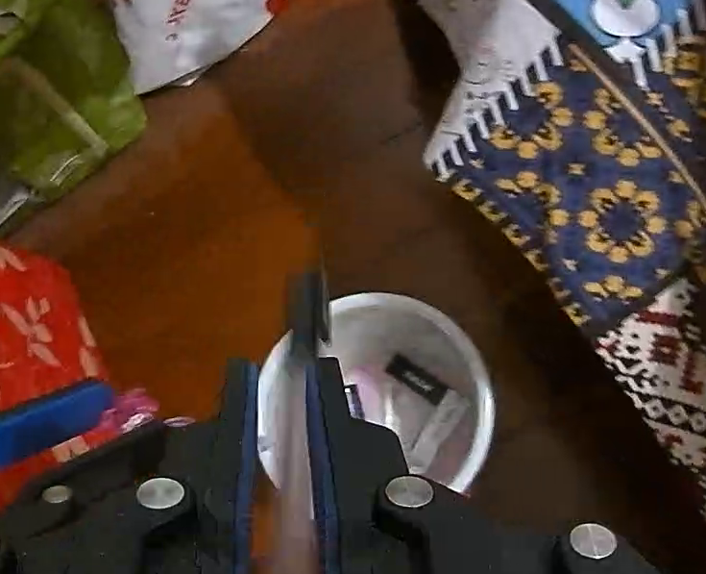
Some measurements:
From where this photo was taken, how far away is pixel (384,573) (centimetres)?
Maybe 7.0 centimetres.

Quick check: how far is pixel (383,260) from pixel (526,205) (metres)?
About 0.386 metres apart.

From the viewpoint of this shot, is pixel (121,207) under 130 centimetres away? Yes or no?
Yes.

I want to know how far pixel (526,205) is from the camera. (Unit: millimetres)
283 millimetres or so.

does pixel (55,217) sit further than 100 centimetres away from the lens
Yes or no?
No.

